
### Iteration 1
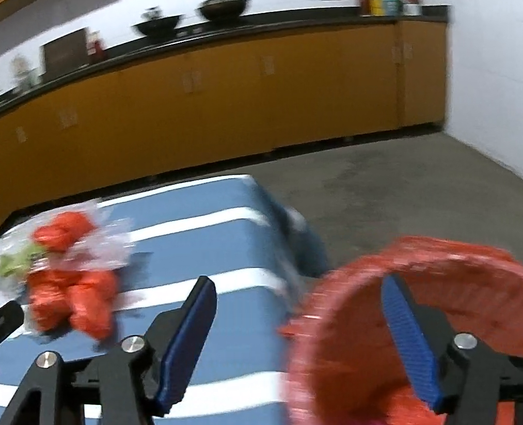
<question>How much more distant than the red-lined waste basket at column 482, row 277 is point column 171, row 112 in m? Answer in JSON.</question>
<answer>{"value_m": 1.32}</answer>
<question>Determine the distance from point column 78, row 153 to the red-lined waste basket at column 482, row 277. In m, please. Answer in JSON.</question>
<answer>{"value_m": 1.92}</answer>
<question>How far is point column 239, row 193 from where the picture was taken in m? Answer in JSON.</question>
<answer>{"value_m": 0.49}</answer>
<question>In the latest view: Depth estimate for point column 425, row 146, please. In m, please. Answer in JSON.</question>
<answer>{"value_m": 1.69}</answer>

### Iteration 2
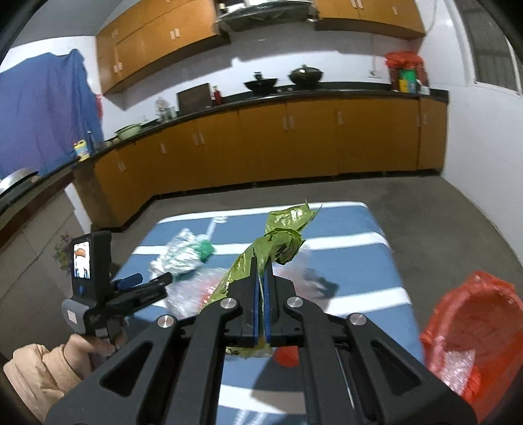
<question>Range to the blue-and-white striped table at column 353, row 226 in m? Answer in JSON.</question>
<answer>{"value_m": 0.37}</answer>
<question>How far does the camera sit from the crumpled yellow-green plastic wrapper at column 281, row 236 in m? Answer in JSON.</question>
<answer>{"value_m": 0.13}</answer>
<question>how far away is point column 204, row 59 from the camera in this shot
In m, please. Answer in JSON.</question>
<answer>{"value_m": 1.62}</answer>

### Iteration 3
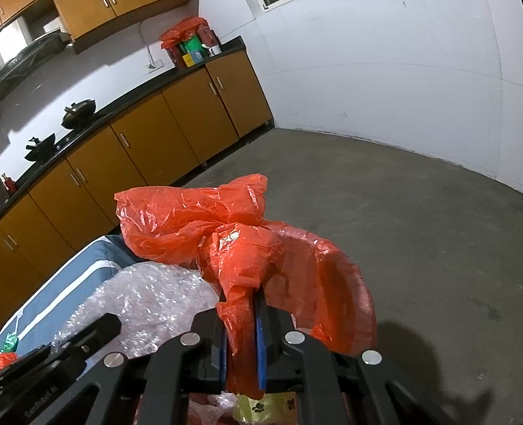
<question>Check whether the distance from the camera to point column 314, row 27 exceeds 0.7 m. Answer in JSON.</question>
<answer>{"value": true}</answer>
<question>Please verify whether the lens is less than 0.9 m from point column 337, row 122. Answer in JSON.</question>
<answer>{"value": false}</answer>
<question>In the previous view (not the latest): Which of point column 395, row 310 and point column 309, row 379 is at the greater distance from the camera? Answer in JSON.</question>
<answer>{"value": "point column 395, row 310"}</answer>

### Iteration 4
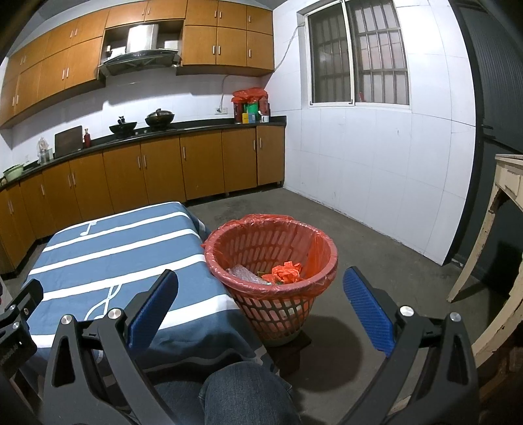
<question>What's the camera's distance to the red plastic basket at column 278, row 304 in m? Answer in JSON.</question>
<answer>{"value_m": 0.34}</answer>
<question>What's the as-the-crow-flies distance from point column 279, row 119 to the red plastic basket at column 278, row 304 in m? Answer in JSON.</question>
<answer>{"value_m": 2.22}</answer>
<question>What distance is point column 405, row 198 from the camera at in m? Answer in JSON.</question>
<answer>{"value_m": 1.13}</answer>
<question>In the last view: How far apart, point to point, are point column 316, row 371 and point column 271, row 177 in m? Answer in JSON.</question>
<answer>{"value_m": 2.02}</answer>
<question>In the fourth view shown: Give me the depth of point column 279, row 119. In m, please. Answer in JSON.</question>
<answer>{"value_m": 2.16}</answer>
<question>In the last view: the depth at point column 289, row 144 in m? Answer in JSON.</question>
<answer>{"value_m": 2.15}</answer>
